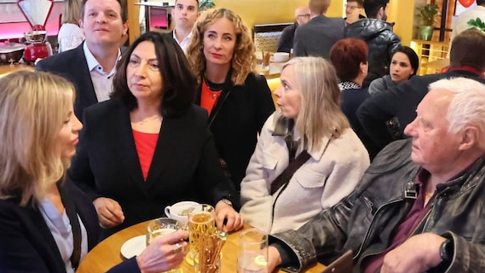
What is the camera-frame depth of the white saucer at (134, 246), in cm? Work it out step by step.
Opposite edges: (119, 252), (146, 242)
Real size across the line of sight ≈ 9.4 cm
Size in the image = √((146 − 119)² + (252 − 242)²) = 29 px
Focal length ≈ 470 px
Depth = focal length × real size / size in the image = 470 × 9.4 / 29 = 152.3 cm
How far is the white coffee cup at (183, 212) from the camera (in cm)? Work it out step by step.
Opposite edges: (198, 203), (181, 226)
Real size across the line of sight ≈ 10.1 cm
Size in the image = √((198 − 181)² + (226 − 203)²) = 29 px
Depth = focal length × real size / size in the image = 470 × 10.1 / 29 = 163.7 cm
